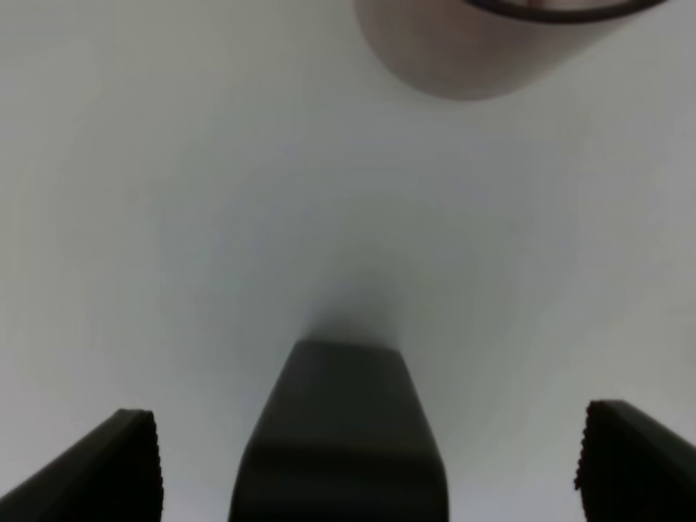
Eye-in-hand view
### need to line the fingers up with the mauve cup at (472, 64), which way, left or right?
right

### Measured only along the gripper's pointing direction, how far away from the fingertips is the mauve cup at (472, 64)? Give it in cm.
6.2

